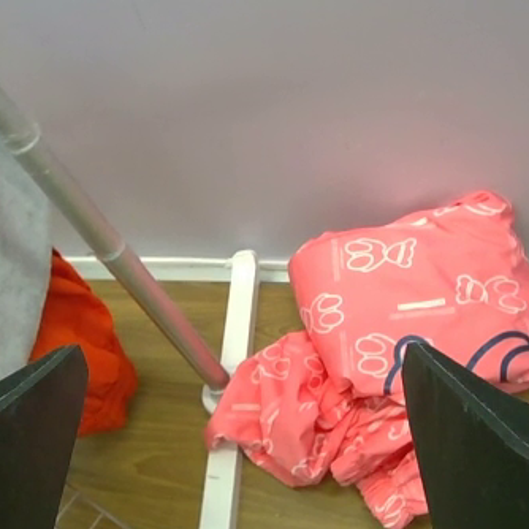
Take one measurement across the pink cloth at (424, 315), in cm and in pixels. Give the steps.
Physical size ~ 30.7 cm
Edge pixels: (341, 483), (487, 191)
Apparent size = sqrt((487 - 341)**2 + (483 - 191)**2) = 326 px
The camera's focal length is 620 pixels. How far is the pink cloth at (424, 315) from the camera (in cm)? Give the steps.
Depth = focal length * physical size / apparent size = 620 * 30.7 / 326 = 58.4 cm
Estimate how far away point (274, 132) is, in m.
0.605
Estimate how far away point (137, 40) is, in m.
0.556
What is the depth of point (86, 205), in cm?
42.9
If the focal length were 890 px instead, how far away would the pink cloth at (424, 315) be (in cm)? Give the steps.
Depth = focal length * physical size / apparent size = 890 * 30.7 / 326 = 83.8 cm
